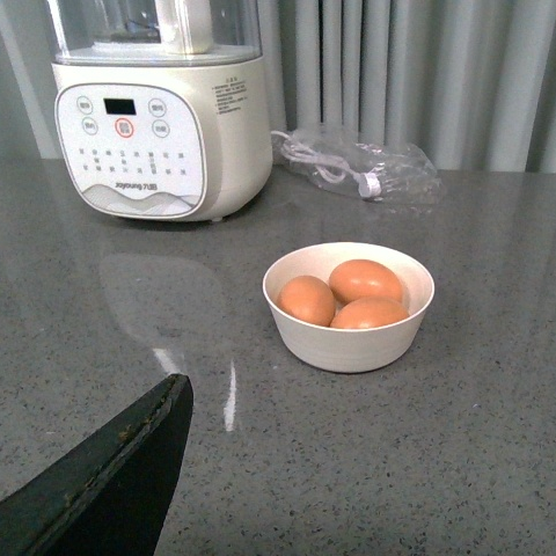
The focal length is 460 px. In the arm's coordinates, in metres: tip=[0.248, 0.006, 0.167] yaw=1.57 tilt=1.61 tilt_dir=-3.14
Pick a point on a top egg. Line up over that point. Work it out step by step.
Top egg: pixel (366, 279)
Going straight down, the gripper lands: below the picture
Gap right in the picture ≈ 0.014 m
Gap up in the picture ≈ 0.224 m
Picture right, in the arm's axes = (cos(yaw), sin(yaw)) = (cos(1.57), sin(1.57)) = (0.001, 1.000)
Picture up, in the arm's axes = (-sin(yaw), cos(yaw)) = (-1.000, 0.001)
Move = gap right × picture right + gap up × picture up = 0.014 × (0.001, 1.000) + 0.224 × (-1.000, 0.001) = (-0.224, 0.014) m
New position = tip + move = (0.248, 0.006) + (-0.224, 0.014) = (0.024, 0.020) m
Length of the move = √((-0.224)² + 0.014²) = 0.224 m
Lined up already (within 0.02 m)? 0.224 ≥ 0.02, so no
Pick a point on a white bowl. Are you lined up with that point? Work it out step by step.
White bowl: pixel (350, 346)
Going straight down, the gripper lands: below the picture
Gap right in the picture ≈ 0.000 m
Gap up in the picture ≈ 0.155 m
Picture right, in the arm's axes = (cos(yaw), sin(yaw)) = (cos(1.57), sin(1.57)) = (0.001, 1.000)
Picture up, in the arm's axes = (-sin(yaw), cos(yaw)) = (-1.000, 0.001)
Move = gap right × picture right + gap up × picture up = 0.000 × (0.001, 1.000) + 0.155 × (-1.000, 0.001) = (-0.155, 0.000) m
New position = tip + move = (0.248, 0.006) + (-0.155, 0.000) = (0.093, 0.006) m
Length of the move = √((-0.155)² + 0.000²) = 0.155 m
Lined up (within 0.02 m)? 0.155 ≥ 0.02, so no
